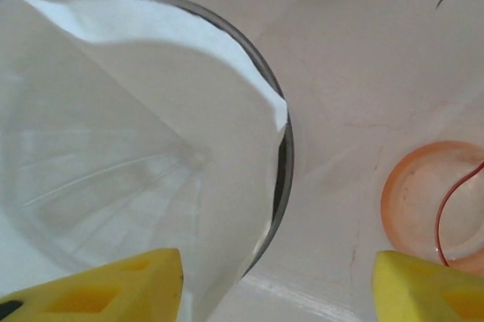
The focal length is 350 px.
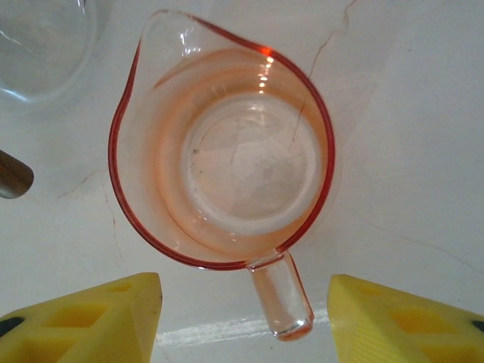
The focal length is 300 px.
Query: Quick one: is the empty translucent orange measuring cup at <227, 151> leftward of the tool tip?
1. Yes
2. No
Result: 1
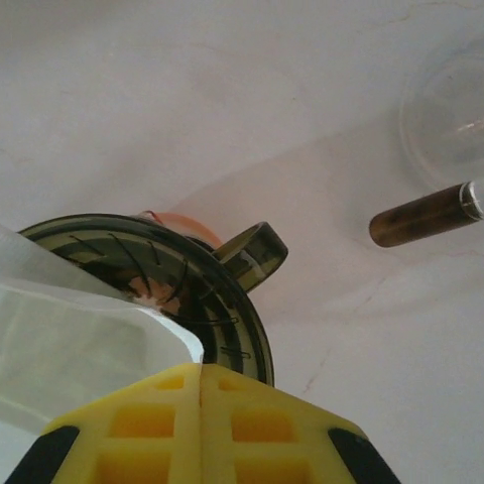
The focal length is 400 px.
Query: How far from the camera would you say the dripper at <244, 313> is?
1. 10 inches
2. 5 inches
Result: 2
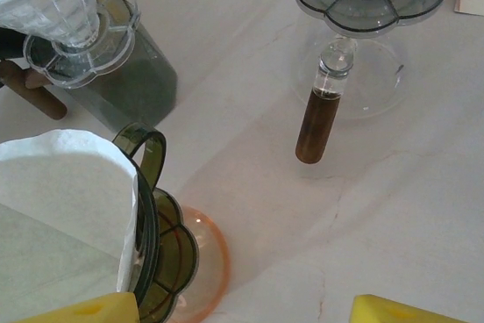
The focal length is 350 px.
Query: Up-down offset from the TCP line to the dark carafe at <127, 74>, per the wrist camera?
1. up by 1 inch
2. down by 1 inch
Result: 1
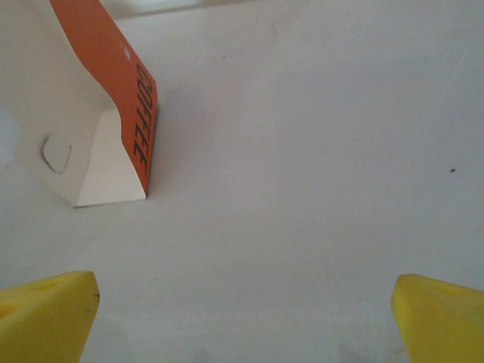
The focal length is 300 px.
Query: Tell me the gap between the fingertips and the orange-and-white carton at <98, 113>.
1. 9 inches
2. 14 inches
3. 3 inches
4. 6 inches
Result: 1
